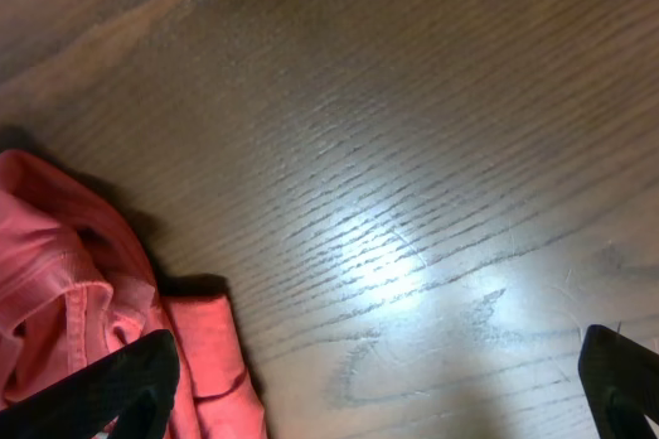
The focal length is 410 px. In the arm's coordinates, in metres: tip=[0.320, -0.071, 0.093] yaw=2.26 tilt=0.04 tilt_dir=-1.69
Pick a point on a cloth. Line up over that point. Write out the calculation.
Cloth: pixel (69, 303)
Where the gripper would land: (383, 198)
Offset right in the image ≈ -0.143 m
Offset up in the image ≈ -0.042 m
Image right, in the arm's axes = (cos(yaw), sin(yaw)) = (cos(2.26), sin(2.26)) = (-0.636, 0.772)
Image up, in the arm's axes = (-sin(yaw), cos(yaw)) = (-0.772, -0.636)
Move = offset right · image right + offset up · image up = -0.143 · (-0.636, 0.772) + (-0.042) · (-0.772, -0.636) = (0.123, -0.084) m
Target = tip + move = (0.320, -0.071) + (0.123, -0.084) = (0.443, -0.155) m
Distance to move = √(0.123² + (-0.084)²) = 0.149 m
Lined up to begin with (within 0.02 m)? 0.149 ≥ 0.02, so no
